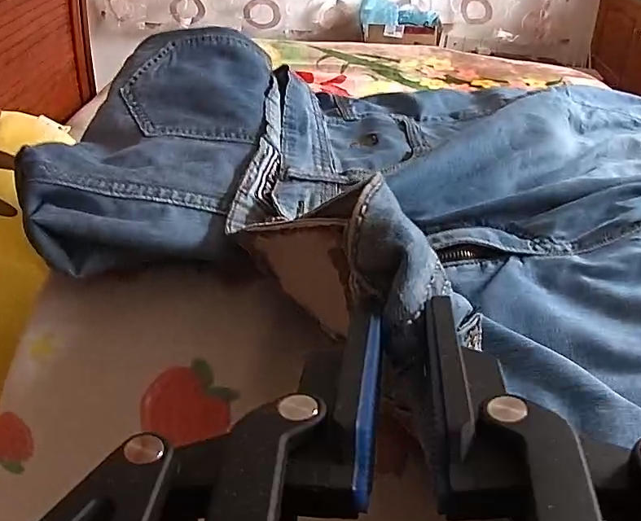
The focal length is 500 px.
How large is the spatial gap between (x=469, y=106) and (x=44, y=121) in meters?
0.516

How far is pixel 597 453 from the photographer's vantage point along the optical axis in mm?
64

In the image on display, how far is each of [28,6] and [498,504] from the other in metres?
1.157

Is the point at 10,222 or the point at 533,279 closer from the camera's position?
the point at 533,279

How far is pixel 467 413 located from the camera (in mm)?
74

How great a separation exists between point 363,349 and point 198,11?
2.215 m

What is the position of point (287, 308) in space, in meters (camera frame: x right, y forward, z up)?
(-0.018, 0.272, -0.026)

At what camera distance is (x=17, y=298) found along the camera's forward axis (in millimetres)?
453

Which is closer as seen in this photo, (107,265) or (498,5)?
(107,265)

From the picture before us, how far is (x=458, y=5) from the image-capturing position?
6.357ft

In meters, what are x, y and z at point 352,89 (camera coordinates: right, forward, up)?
(0.070, 1.154, 0.404)

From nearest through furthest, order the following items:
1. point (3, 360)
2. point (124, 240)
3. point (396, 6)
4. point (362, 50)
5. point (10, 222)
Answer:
1. point (124, 240)
2. point (3, 360)
3. point (10, 222)
4. point (362, 50)
5. point (396, 6)

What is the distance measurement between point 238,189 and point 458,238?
13.2cm

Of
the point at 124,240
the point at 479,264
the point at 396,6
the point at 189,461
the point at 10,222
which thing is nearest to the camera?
the point at 189,461

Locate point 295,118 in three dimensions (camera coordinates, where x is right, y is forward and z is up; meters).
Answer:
(-0.022, 0.393, 0.112)

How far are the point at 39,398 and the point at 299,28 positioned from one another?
208.9cm

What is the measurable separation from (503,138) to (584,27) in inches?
85.18

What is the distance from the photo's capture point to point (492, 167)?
13.39 inches

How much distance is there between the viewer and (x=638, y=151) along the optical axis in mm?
382

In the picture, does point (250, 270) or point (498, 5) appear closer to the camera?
point (250, 270)

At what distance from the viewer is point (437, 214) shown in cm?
31.3

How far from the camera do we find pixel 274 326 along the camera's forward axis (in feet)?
0.865

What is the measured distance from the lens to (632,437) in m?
0.168
